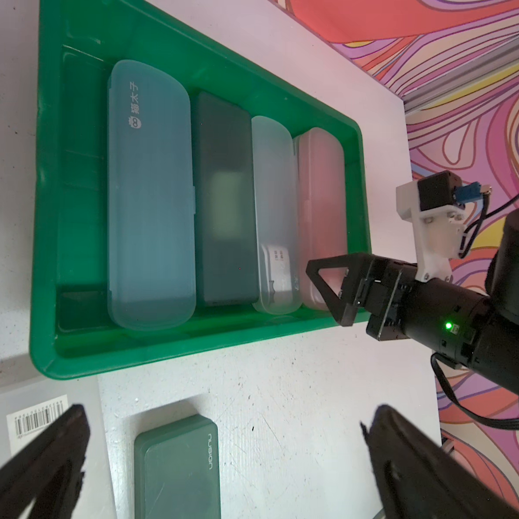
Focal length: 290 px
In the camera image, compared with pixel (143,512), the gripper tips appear higher.
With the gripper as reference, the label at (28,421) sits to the left.
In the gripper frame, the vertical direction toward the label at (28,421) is down.
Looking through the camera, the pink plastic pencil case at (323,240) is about 0.35 m away.
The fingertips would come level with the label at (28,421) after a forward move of 0.05 m.
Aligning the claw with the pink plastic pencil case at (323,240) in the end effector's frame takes 0.12 m to the right and 0.06 m down.
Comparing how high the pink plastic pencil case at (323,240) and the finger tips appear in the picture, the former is higher.
